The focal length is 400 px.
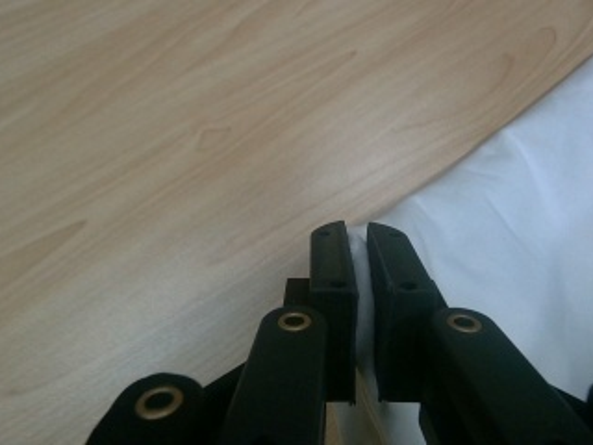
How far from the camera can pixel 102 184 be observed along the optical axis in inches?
7.96

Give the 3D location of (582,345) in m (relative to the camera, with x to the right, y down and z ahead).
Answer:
(0.121, 0.052, 0.163)

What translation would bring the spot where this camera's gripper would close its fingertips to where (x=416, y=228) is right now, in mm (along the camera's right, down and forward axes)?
(40, -5, 69)

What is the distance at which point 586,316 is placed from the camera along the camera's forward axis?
0.168 m

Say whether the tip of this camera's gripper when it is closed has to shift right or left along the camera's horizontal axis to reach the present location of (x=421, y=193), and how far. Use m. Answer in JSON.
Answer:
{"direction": "right", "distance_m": 0.046}

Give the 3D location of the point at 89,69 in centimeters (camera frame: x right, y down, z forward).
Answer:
(-11.8, -8.8, 23.6)

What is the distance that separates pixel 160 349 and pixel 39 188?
0.340ft

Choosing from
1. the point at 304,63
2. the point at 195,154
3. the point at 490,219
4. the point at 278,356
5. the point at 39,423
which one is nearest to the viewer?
the point at 278,356

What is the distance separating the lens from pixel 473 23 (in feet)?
0.826

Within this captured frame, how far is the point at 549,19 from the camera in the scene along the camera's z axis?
0.831 ft

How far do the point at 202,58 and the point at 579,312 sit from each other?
23.5 centimetres

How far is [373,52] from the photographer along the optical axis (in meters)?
0.241

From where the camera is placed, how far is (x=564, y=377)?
0.516ft

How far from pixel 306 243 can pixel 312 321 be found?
0.383 ft

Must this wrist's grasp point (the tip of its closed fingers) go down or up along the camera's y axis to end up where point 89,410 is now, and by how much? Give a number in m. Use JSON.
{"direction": "down", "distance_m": 0.065}

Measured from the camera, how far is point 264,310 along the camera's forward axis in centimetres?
17.4

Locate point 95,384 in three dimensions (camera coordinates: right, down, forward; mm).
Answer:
(-80, 64, 162)

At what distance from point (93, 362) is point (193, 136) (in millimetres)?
116

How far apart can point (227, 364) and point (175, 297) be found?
0.122 ft

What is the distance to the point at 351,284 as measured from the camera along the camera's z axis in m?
0.079

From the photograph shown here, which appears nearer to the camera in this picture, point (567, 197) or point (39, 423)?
point (39, 423)

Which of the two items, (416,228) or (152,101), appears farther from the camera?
(152,101)

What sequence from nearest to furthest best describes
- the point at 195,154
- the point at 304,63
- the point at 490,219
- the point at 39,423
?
the point at 39,423, the point at 490,219, the point at 195,154, the point at 304,63

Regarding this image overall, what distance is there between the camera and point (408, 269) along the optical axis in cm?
8.1

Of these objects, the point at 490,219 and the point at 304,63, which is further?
the point at 304,63

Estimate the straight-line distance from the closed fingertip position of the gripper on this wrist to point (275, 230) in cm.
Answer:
8.1
